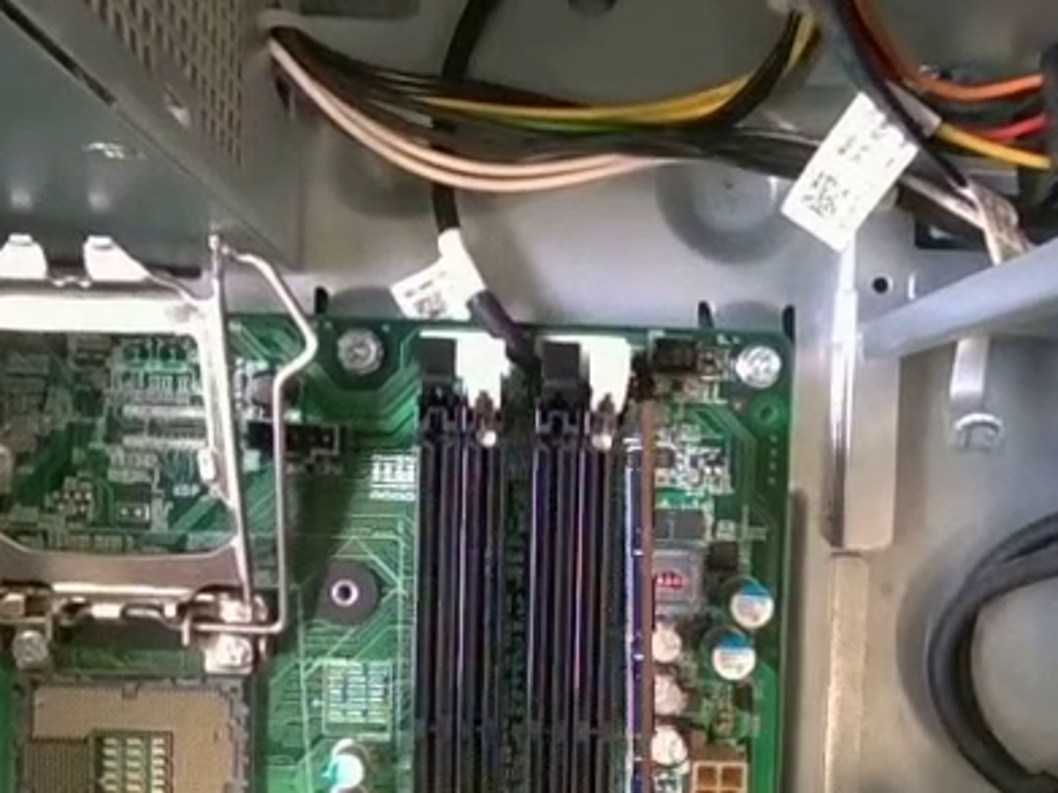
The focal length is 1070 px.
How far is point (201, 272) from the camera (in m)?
0.170
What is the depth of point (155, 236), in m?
0.163
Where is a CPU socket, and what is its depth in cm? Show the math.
Location: (131, 788)
Edges: (17, 791), (247, 791)
Size in pixels = 247 - 17 = 230 px
Actual size ~ 4.1 cm
Depth = focal length * actual size / size in pixels = 1070 * 4.1 / 230 = 19.1 cm
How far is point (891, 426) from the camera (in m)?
0.202
